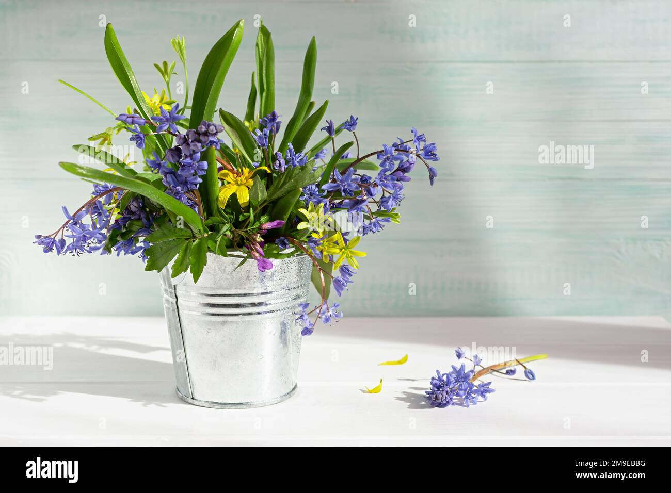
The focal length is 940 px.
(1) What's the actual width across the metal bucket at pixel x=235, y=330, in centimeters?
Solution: 9.6 cm
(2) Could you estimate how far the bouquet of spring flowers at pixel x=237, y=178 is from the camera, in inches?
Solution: Maybe 22.7 in.
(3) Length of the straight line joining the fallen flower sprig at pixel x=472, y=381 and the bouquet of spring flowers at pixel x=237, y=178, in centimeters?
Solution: Roughly 22.1 cm.
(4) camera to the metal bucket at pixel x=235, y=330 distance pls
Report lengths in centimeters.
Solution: 59.3 cm from the camera.
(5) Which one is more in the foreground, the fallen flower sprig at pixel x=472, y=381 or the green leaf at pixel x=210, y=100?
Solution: That would be the green leaf.
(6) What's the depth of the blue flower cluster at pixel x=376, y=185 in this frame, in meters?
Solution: 0.576 m from the camera.
